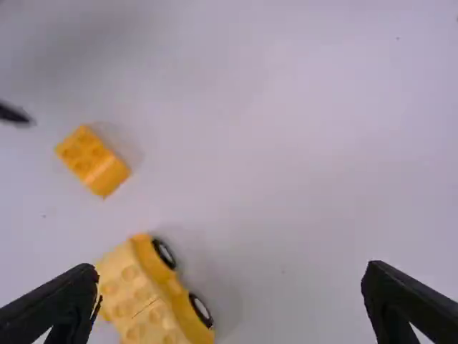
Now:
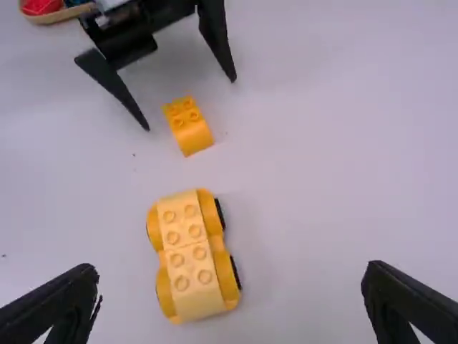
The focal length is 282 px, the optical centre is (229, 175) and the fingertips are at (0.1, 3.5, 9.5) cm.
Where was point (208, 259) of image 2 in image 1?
[167, 316]
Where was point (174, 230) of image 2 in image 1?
[120, 302]
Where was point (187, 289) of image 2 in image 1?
out of view
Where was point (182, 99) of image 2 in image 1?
[75, 135]
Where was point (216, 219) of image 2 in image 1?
[161, 265]
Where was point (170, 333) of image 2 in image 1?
out of view
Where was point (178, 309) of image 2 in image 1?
out of view
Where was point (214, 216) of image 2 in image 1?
[158, 261]
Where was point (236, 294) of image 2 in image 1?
[208, 336]
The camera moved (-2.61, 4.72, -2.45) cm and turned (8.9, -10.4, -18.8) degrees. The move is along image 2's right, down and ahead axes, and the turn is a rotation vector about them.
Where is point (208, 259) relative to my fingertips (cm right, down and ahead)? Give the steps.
In image 1: (167, 316)
Lens distortion: small
Without the rotation = (167, 316) rotated by (-8.9, 10.4, 18.8) degrees = (164, 346)
Shift in y = 346 - 259 = 87 px
Pixels from centre = 346 - 175 = 171 px
Depth = (focal length * move down - pixels from centre * move ahead) / shift = (282 * 4.72 - 171 * (-2.45)) / 87 = (1331.04 - (-418.95)) / 87 = 1749.99 / 87 = 20.1 cm
Right of the camera = (x - centre x) * depth / focal length = (208 - 229) * 20.1 / 282 = -1.5 cm
Down from the camera = (y - centre y) * depth / focal length = (259 - 175) * 20.1 / 282 = 6.0 cm
Offset = (right, down, depth) - fingertips = (-1.5, 6.0, 20.1) - (0.1, 3.5, 9.5) = (-1.6, 2.5, 10.6) cm
Between the fingers? no
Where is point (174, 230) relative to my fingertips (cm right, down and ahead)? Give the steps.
In image 1: (120, 302)
Lens distortion: small
Without the rotation = (120, 302) rotated by (-8.9, 10.4, 18.8) degrees = (127, 312)
Shift in y = 312 - 230 = 82 px
Pixels from centre = 312 - 175 = 137 px
Depth = (focal length * move down - pixels from centre * move ahead) / shift = (282 * 4.72 - 137 * (-2.45)) / 82 = (1331.04 - (-335.65)) / 82 = 1666.69 / 82 = 20.3 cm
Right of the camera = (x - centre x) * depth / focal length = (174 - 229) * 20.3 / 282 = -4.0 cm
Down from the camera = (y - centre y) * depth / focal length = (230 - 175) * 20.3 / 282 = 4.0 cm
Offset = (right, down, depth) - fingertips = (-4.0, 4.0, 20.3) - (0.1, 3.5, 9.5) = (-4.1, 0.5, 10.8) cm
Between the fingers? no
